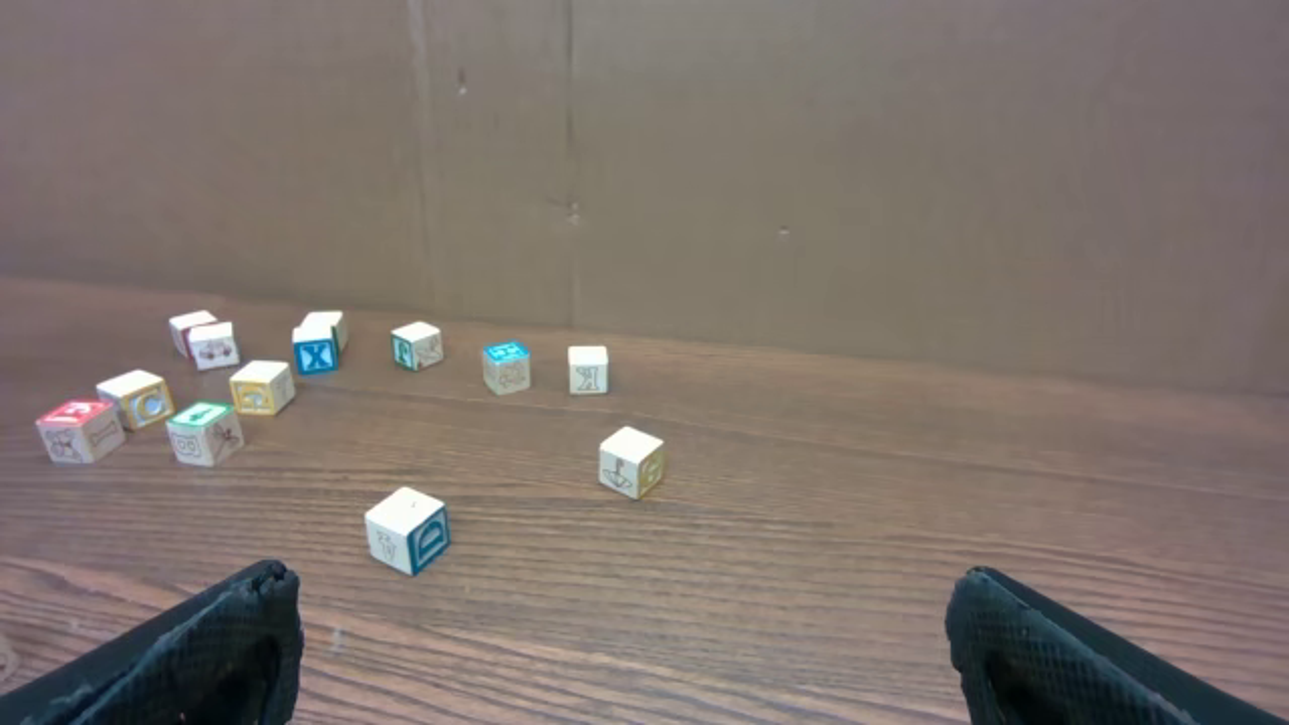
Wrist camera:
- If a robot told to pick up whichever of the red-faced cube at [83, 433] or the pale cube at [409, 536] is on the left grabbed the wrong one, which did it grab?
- The pale cube.
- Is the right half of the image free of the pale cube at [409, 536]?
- Yes.
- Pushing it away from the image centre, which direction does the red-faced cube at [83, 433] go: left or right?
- Left.
